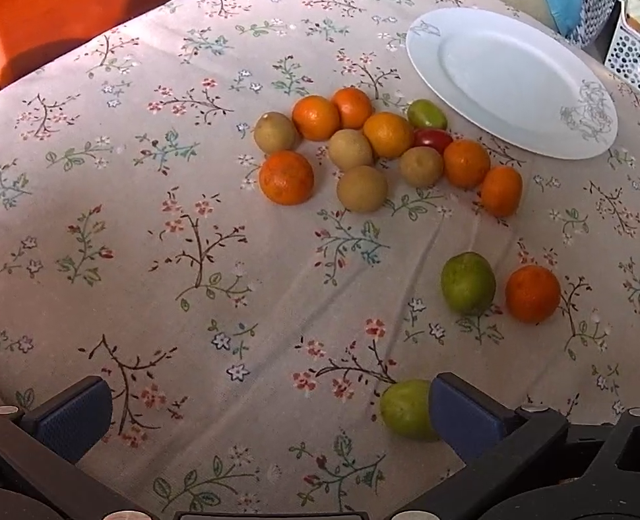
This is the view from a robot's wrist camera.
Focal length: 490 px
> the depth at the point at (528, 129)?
Approximately 359mm.
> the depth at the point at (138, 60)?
Approximately 348mm.
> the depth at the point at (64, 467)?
Approximately 69mm.
